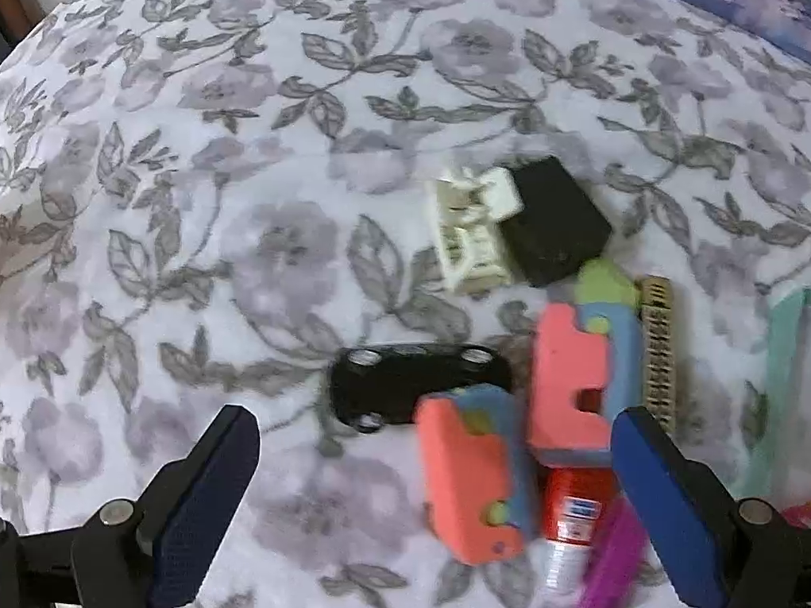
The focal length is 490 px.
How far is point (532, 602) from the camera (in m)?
0.17
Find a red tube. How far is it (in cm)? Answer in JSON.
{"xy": [573, 516], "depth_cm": 17.3}
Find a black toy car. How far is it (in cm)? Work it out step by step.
Pixel: (403, 385)
Edge pixels: (321, 391), (515, 383)
Size in pixels = √((515 - 321)² + (391 - 383)²) = 194 px
True size ≈ 7.8 cm
Distance from the camera = focal length · true size / size in pixels = 490 · 7.8 / 194 = 19.7 cm
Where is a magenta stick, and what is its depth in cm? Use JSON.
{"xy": [601, 584], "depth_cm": 16.8}
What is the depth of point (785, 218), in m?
0.24
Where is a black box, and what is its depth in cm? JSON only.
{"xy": [554, 218], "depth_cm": 21.7}
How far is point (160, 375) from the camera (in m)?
0.22
